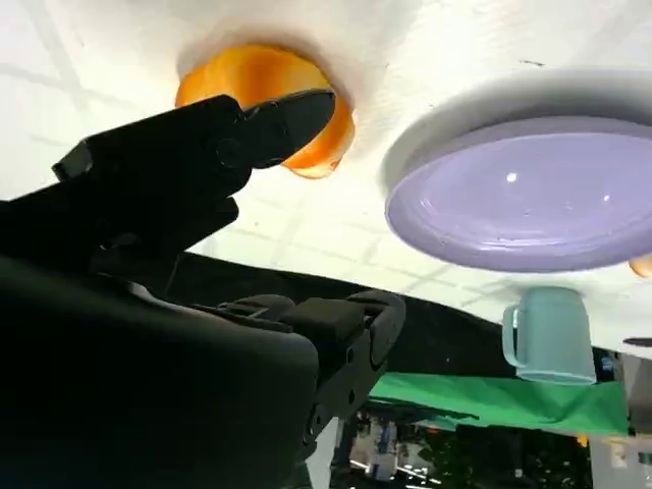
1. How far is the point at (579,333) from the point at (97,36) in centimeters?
48.2 cm
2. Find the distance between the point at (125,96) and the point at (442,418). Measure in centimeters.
132.5 cm
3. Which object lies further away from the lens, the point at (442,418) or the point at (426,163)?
The point at (442,418)
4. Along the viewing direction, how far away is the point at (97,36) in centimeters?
20.9 cm
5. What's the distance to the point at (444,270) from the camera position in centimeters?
44.5 cm
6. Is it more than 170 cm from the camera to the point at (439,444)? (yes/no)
Yes
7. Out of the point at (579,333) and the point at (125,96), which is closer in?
The point at (125,96)
